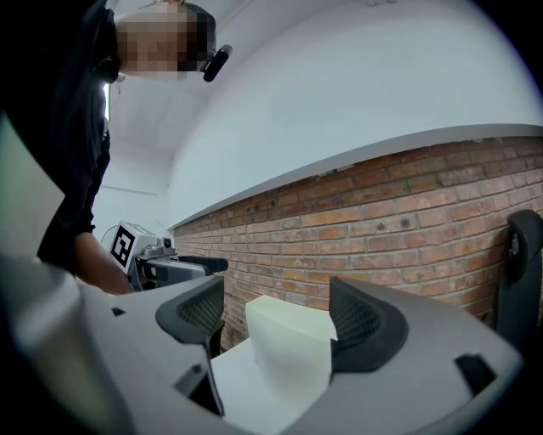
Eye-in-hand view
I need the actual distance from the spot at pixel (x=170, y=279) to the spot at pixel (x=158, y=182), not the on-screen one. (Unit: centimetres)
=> 336.3 cm
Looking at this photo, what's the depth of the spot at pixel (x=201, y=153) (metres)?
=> 1.069 m
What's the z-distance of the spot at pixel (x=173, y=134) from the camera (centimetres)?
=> 195.7 cm
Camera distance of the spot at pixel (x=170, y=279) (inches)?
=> 5.4 in
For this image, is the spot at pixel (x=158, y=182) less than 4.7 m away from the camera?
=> yes
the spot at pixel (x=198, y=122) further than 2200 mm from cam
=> no
